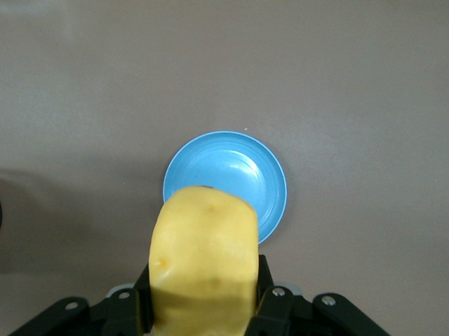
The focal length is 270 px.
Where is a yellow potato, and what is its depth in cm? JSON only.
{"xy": [204, 262], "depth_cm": 12.1}
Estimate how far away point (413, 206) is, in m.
0.432
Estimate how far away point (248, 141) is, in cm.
43.1
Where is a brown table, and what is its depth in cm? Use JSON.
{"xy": [351, 85], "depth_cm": 43.3}
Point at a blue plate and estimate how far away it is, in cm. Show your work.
Location: (229, 178)
Edge pixels: (174, 155), (285, 202)
Size in pixels = √((285 − 174)² + (202 − 155)²) = 121 px
Actual size ≈ 19.0 cm
Depth = focal length × actual size ÷ size in pixels = 270 × 19.0 ÷ 121 = 42.4 cm
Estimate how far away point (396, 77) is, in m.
0.427
